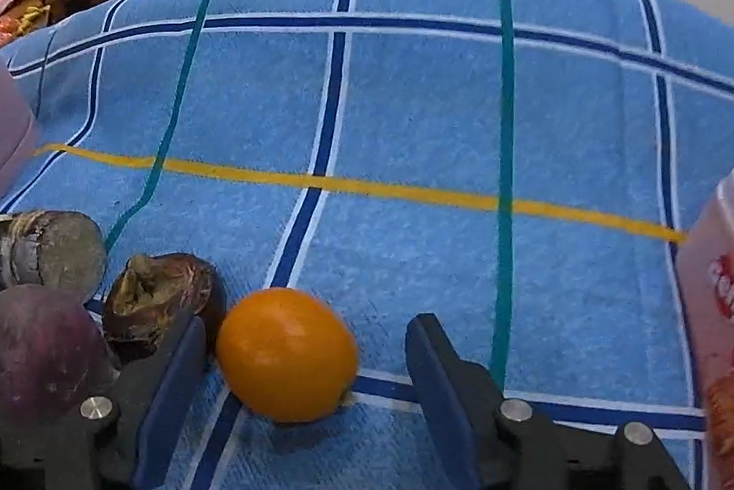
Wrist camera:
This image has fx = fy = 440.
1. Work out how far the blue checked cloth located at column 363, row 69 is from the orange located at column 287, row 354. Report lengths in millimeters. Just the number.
135
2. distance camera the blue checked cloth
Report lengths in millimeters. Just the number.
191
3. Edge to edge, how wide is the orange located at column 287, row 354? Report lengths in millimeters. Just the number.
38
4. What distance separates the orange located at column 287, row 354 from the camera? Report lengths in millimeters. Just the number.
104
